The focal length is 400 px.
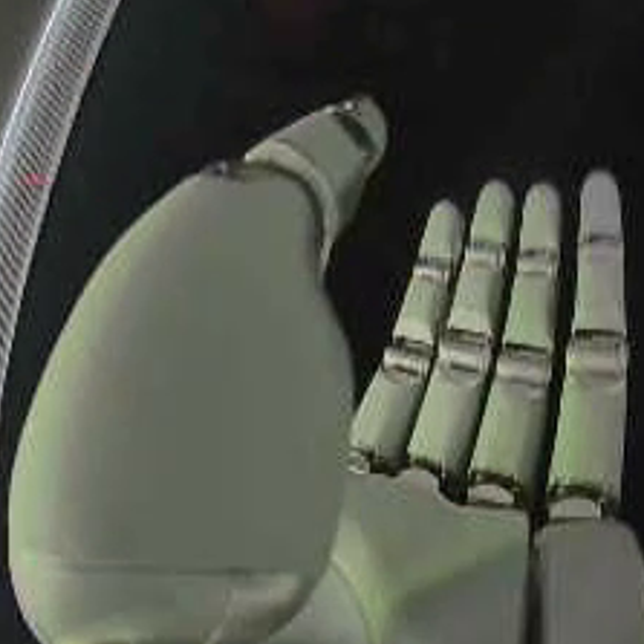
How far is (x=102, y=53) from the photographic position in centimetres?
108.6

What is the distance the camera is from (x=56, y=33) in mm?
975

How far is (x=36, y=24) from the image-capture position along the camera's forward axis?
0.93m

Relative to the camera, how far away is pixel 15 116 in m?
0.99

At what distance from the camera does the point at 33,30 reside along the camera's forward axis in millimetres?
936

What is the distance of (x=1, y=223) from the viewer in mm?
1079

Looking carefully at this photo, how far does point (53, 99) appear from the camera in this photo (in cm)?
105.7

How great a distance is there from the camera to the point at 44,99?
1036 millimetres
